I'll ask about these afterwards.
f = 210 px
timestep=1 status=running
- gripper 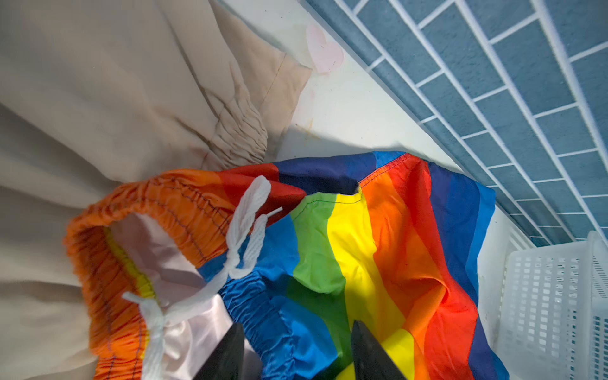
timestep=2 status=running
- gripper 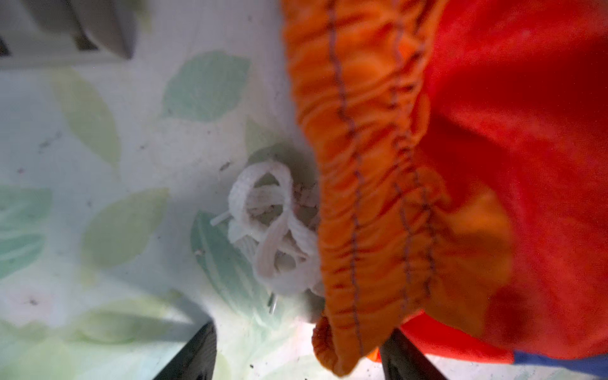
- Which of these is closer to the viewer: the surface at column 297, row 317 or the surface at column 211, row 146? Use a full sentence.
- Comparing how far the surface at column 297, row 317 and the surface at column 211, row 146 are from the camera, the nearer is the surface at column 211, row 146.
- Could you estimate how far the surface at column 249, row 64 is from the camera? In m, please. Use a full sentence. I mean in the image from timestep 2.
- The surface at column 249, row 64 lies at roughly 0.061 meters from the camera.
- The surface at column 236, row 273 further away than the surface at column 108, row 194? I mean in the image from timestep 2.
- yes
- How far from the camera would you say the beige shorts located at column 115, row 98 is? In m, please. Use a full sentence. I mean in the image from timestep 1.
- The camera sees the beige shorts located at column 115, row 98 at a depth of 0.116 meters.
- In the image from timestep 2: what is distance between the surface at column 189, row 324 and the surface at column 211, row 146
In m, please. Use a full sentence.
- The vector from the surface at column 189, row 324 to the surface at column 211, row 146 has a length of 0.071 meters.
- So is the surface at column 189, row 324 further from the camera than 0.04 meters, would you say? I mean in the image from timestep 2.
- yes
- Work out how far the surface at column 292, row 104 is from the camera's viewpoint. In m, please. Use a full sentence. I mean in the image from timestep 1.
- From where the picture was taken, the surface at column 292, row 104 is about 0.216 meters away.
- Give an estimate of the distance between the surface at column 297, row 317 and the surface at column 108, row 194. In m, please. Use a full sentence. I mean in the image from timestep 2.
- The 3D distance between the surface at column 297, row 317 and the surface at column 108, row 194 comes to 0.088 meters.
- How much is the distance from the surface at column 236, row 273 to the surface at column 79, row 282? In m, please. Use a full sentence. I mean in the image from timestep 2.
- The real-world distance between the surface at column 236, row 273 and the surface at column 79, row 282 is approximately 0.052 meters.
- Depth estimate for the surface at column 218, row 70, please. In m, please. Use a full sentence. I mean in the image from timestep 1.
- The camera sees the surface at column 218, row 70 at a depth of 0.148 meters.
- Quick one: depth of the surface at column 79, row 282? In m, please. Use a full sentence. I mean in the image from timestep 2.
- The camera sees the surface at column 79, row 282 at a depth of 0.073 meters.
